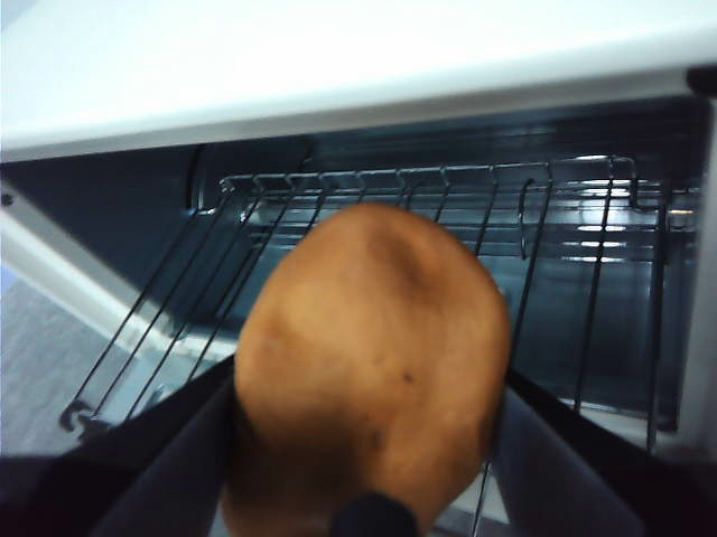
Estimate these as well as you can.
Q1. The brown potato at pixel <373, 361> — depth?
A) 8.9 cm
B) 16.2 cm
A1. A

Q2. The surface at <182, 74> — depth?
A) 3.6 cm
B) 2.0 cm
C) 6.4 cm
D) 11.3 cm
A2. D

Q3. The surface at <316, 411> — depth?
A) 5.2 cm
B) 9.1 cm
A3. B

Q4. The surface at <251, 281> — depth?
A) 29.2 cm
B) 18.4 cm
A4. A

Q5. The surface at <96, 260> — depth?
A) 26.4 cm
B) 5.6 cm
C) 12.1 cm
D) 2.6 cm
A5. A

Q6. The surface at <21, 92> — depth?
A) 6.1 cm
B) 3.9 cm
C) 9.7 cm
D) 15.3 cm
A6. D

Q7. What distance separates the surface at <134, 191> from the camera?
A) 15.7 cm
B) 5.2 cm
C) 9.0 cm
D) 27.3 cm
A7. D

Q8. how far away is the surface at <677, 503> from the camera in this shot
A) 3.5 cm
B) 6.1 cm
A8. B

